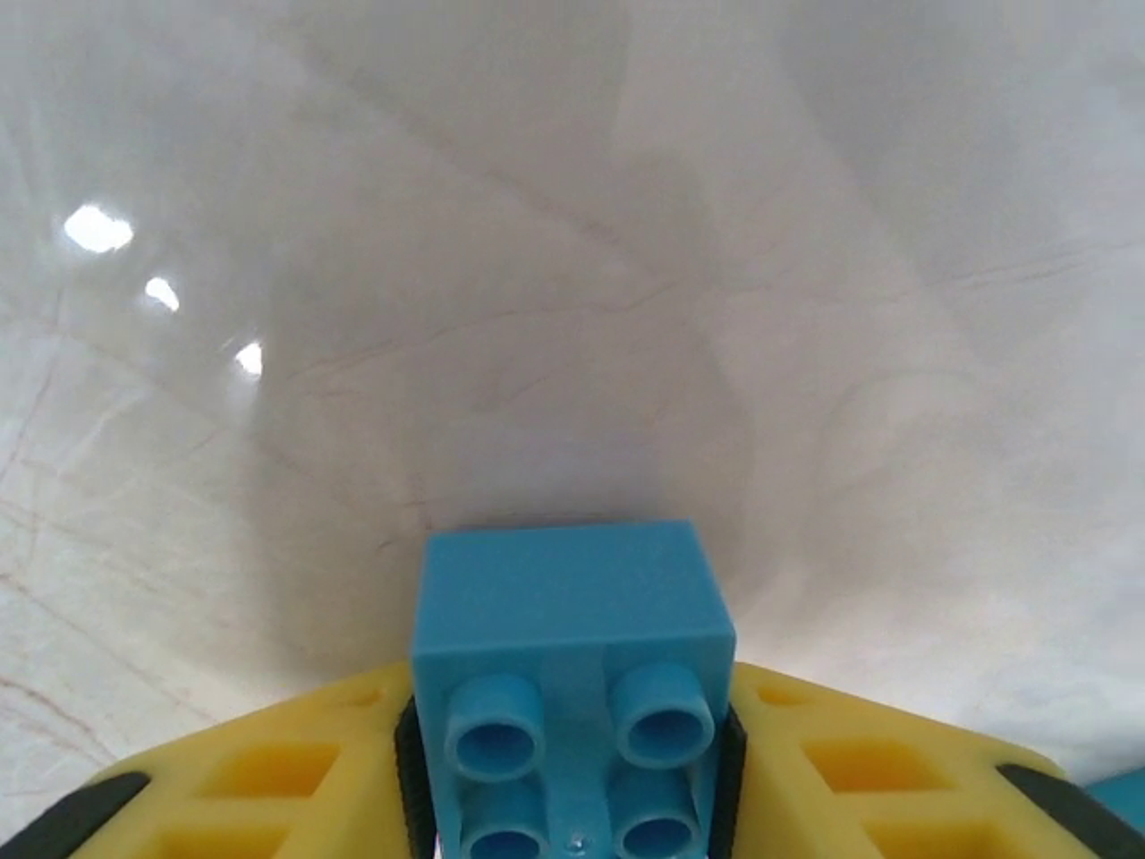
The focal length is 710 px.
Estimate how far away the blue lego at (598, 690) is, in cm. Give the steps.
True size: about 3.2 cm
Opposite edges: (415, 690), (729, 690)
Apparent size = 729 - 415 = 314 px
Depth = focal length * true size / apparent size = 710 * 3.2 / 314 = 7.2 cm
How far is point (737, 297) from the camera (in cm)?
7.9
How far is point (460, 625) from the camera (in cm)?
7.1
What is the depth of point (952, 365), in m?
0.086
